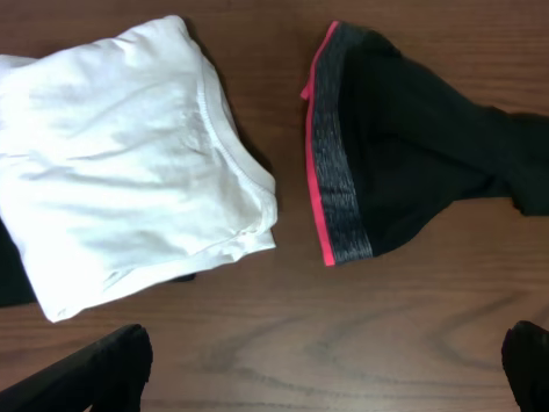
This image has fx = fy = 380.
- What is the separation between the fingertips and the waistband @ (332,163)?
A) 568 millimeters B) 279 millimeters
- B
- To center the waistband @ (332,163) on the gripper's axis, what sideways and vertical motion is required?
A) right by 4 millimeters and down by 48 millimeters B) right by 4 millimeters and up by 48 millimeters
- A
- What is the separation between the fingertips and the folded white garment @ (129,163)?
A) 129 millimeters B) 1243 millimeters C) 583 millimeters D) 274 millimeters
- D
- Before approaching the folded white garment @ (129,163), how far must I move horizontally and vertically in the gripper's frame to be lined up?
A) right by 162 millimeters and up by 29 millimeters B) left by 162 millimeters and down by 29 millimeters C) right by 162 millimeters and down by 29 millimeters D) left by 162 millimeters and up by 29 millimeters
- B
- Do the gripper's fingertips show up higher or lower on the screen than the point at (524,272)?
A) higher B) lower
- B
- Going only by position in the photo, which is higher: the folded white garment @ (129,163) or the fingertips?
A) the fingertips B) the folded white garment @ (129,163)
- B
